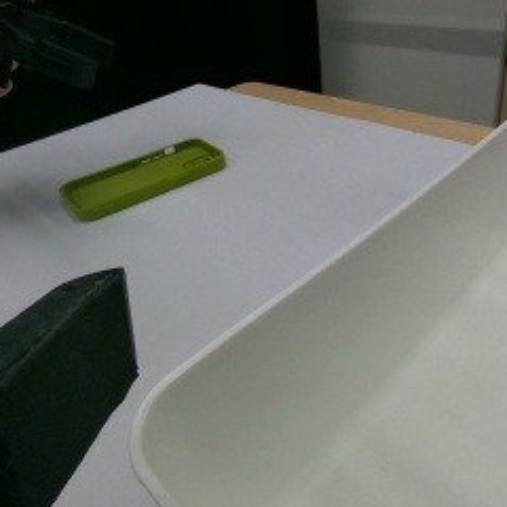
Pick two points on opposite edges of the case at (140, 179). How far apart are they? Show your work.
Actual size ≈ 15.5 cm
Edges: (65, 206), (220, 151)
Apparent size = √((220 - 65)² + (206 - 151)²) = 164 px
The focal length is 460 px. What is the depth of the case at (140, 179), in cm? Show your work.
Distance from the camera = focal length · actual size / apparent size = 460 · 15.5 / 164 = 43.5 cm
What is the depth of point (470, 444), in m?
0.197
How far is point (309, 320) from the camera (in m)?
0.162
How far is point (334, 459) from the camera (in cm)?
19.6
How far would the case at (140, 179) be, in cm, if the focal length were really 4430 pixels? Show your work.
Distance from the camera = focal length · actual size / apparent size = 4430 · 15.5 / 164 = 418.7 cm
